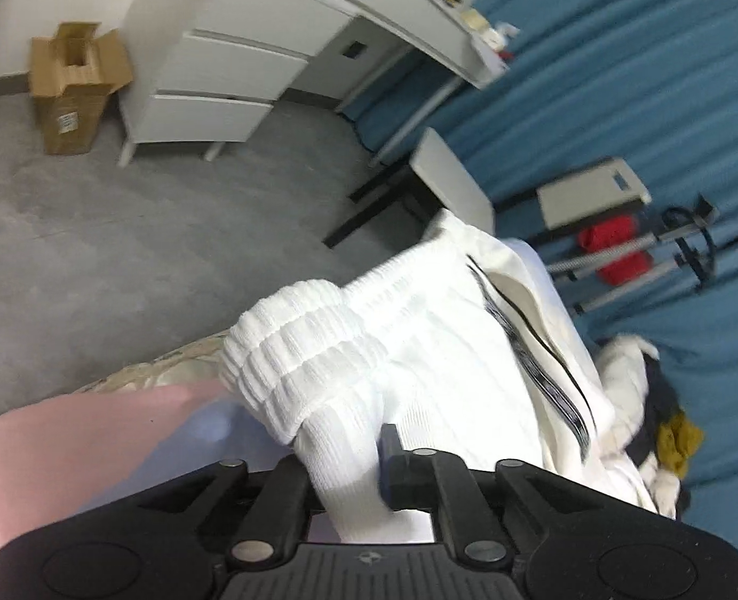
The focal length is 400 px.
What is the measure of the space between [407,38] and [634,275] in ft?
3.68

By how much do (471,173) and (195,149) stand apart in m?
1.16

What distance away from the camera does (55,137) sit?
27.86 inches

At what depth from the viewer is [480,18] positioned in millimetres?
1256

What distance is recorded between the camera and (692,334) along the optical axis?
1267mm

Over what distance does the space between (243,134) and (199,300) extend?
20.64 inches

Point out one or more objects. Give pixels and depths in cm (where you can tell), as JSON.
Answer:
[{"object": "elastic waistband", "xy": [303, 342]}, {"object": "blue curtain", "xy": [660, 102], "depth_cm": 115.6}, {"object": "cardboard box", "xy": [73, 86], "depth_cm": 61.0}]

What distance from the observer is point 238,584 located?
0.05 metres

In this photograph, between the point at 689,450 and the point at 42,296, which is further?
the point at 689,450

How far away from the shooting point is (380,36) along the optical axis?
1481 mm

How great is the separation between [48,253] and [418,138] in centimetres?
157.0

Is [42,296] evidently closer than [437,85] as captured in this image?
Yes

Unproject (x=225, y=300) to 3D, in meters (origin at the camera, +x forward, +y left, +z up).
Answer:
(0.999, 0.371, 0.004)

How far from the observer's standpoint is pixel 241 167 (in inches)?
49.19

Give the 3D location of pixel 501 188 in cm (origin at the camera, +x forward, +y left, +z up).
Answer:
(165.2, -57.6, 49.7)

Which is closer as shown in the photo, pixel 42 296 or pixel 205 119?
pixel 42 296

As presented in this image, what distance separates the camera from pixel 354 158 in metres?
1.78

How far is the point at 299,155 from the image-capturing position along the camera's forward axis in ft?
4.94
